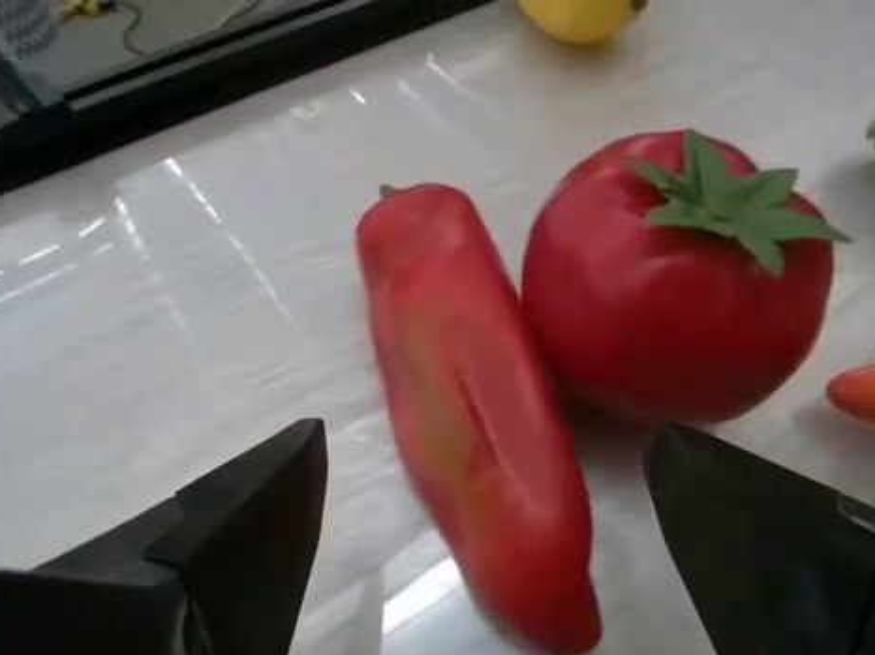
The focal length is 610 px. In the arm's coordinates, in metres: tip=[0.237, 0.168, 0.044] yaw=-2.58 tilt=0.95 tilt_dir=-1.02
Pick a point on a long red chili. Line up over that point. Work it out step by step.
Long red chili: pixel (472, 413)
Where the gripper would land: (476, 504)
Gap right in the image ≈ -0.001 m
Gap up in the image ≈ 0.019 m
Image right, in the arm's axes = (cos(yaw), sin(yaw)) = (cos(-2.58), sin(-2.58)) = (-0.846, -0.533)
Image up, in the arm's axes = (-sin(yaw), cos(yaw)) = (0.533, -0.846)
Move = gap right × image right + gap up × image up = -0.001 × (-0.846, -0.533) + 0.019 × (0.533, -0.846) = (0.011, -0.016) m
Goal = tip + move = (0.237, 0.168) + (0.011, -0.016) = (0.248, 0.152) m
Distance to move = √(0.011² + (-0.016)²) = 0.019 m
Lined up already (within 0.02 m)? 0.019 < 0.02, so yes
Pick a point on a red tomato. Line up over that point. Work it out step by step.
Red tomato: pixel (678, 273)
Where the gripper would land: (476, 504)
Gap right in the image ≈ 0.039 m
Gap up in the image ≈ 0.034 m
Image right, in the arm's axes = (cos(yaw), sin(yaw)) = (cos(-2.58), sin(-2.58)) = (-0.846, -0.533)
Image up, in the arm's axes = (-sin(yaw), cos(yaw)) = (0.533, -0.846)
Move = gap right × image right + gap up × image up = 0.039 × (-0.846, -0.533) + 0.034 × (0.533, -0.846) = (-0.015, -0.050) m
Goal = tip + move = (0.237, 0.168) + (-0.015, -0.050) = (0.222, 0.118) m
Distance to move = √((-0.015)² + (-0.050)²) = 0.052 m
Lined up already (within 0.02 m)? 0.052 ≥ 0.02, so no
